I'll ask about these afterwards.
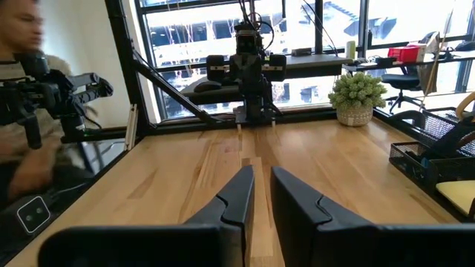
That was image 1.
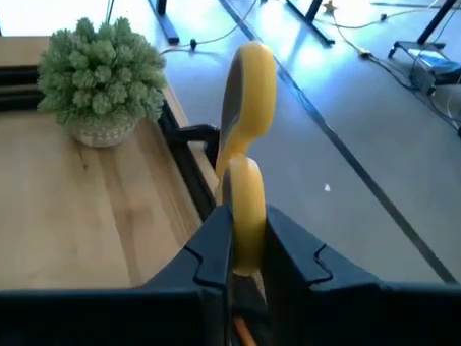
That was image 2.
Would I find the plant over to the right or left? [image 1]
right
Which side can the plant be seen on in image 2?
left
